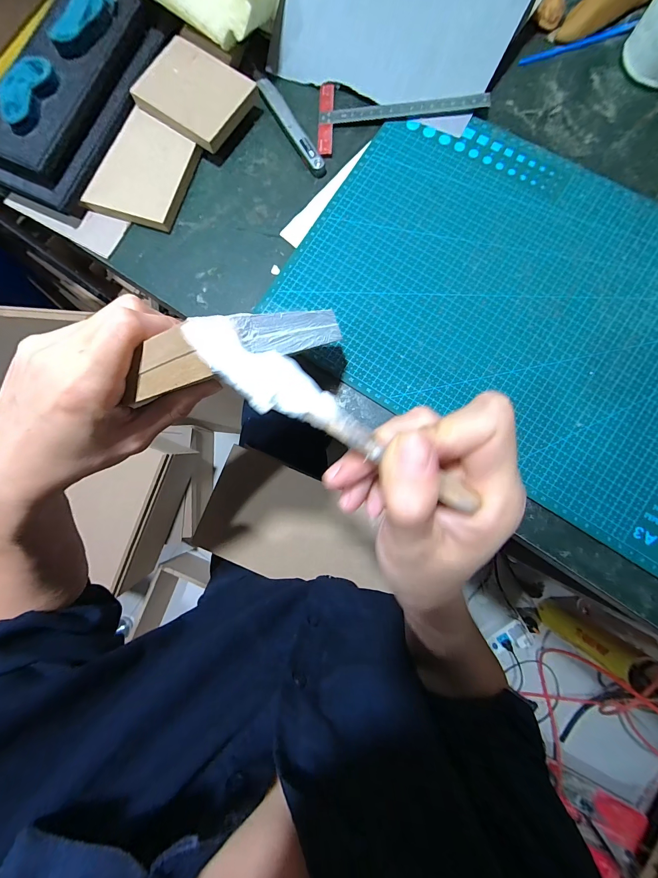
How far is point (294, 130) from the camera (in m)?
0.323
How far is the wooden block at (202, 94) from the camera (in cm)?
32.4
